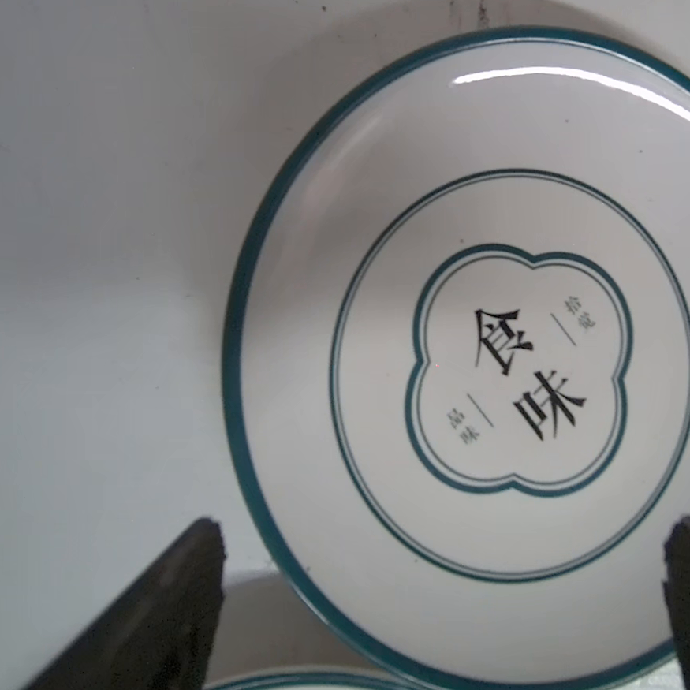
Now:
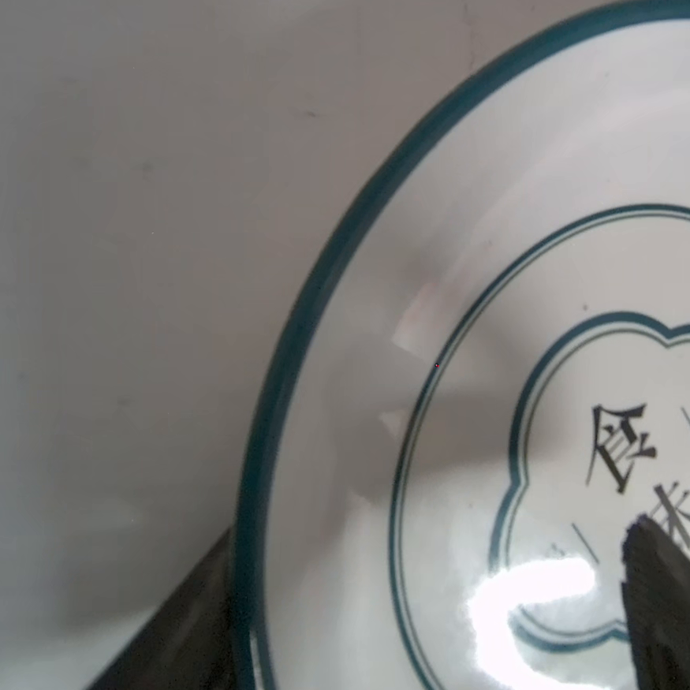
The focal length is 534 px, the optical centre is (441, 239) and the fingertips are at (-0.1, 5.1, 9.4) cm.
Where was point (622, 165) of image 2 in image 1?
[482, 142]
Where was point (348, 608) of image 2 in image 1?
[300, 428]
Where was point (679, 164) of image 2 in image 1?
[529, 139]
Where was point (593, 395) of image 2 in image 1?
[474, 302]
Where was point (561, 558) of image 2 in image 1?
[462, 419]
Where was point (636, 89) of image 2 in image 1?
[491, 92]
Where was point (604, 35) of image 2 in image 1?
[454, 55]
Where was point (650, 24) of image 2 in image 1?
[488, 46]
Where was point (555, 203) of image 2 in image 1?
[432, 169]
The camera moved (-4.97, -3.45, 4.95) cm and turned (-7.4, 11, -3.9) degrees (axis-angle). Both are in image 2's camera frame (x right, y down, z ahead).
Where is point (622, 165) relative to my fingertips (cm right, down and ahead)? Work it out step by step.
Same point in image 1: (482, 142)
Lens distortion: small
Without the rotation = (482, 142) rotated by (7.4, -11, 3.9) degrees = (388, 68)
Parallax in x = 388 - 622 = -234 px
Pixels from centre = 388 - 441 = -53 px
Depth = (focal length * move right - pixels from centre * move ahead) / parallax = (534 * (-4.97) - (-53) * 4.95) / (-234) = (-2653.98 - (-262.35)) / (-234) = -2391.63 / (-234) = 10.2 cm
Right of the camera = (x - centre x) * depth / focal length = (622 - 441) * 10.2 / 534 = 3.5 cm
Down from the camera = (y - centre y) * depth / focal length = (165 - 239) * 10.2 / 534 = -1.4 cm
From the fingertips = (right, down, depth) - fingertips = (3.5, -1.4, 10.2) - (-0.1, 5.1, 9.4) = (3.6, -6.5, 0.8) cm
Between the fingers? no
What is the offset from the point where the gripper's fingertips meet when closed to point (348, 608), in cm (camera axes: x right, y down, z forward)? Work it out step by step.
Same point in image 1: (300, 428)
Lens distortion: small
Without the rotation = (300, 428) rotated by (7.4, -11, 3.9) degrees = (179, 350)
Parallax in y = 350 - 608 = -258 px
Pixels from centre = 350 - 239 = 111 px
Depth = (focal length * move down - pixels from centre * move ahead) / parallax = (534 * (-3.45) - 111 * 4.95) / (-258) = (-1842.3 - 549.45) / (-258) = -2391.75 / (-258) = 9.3 cm
Right of the camera ~ -1.6 cm
Down from the camera ~ 6.0 cm
From the fingertips = (right, down, depth) - fingertips = (-1.6, 6.0, 9.3) - (-0.1, 5.1, 9.4) = (-1.5, 0.9, -0.1) cm
Between the fingers? yes
